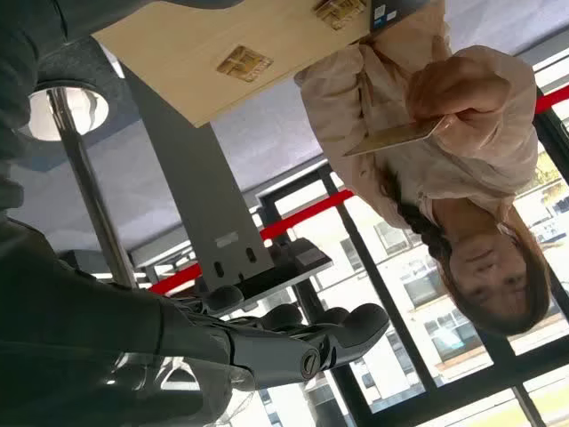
Q: Now determine: pixel (291, 91) or pixel (360, 290), which is farther from the camera?
A: pixel (360, 290)
Q: Compared with pixel (176, 65), is pixel (195, 169) farther from the camera?
A: yep
Q: Distance from pixel (559, 196) to pixel (176, 65)? [meters]
A: about 3.70 metres
Q: please estimate depth for pixel (357, 405)
[meters]
A: about 3.25 metres
